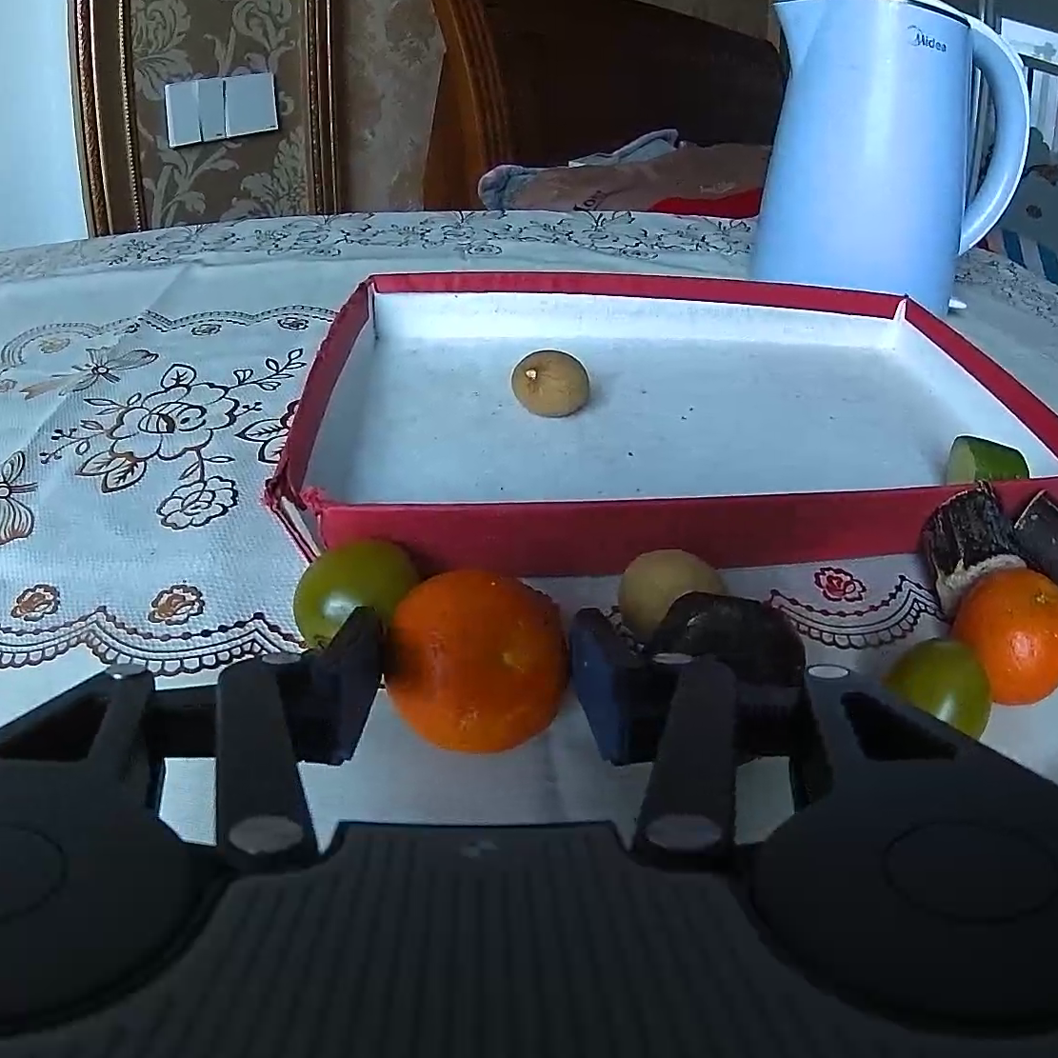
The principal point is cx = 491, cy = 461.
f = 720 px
Assuming the axes x right, y down, z forward, what is the location of the pale blue kettle in millimeters relative to the camera? (247, -195, 363)
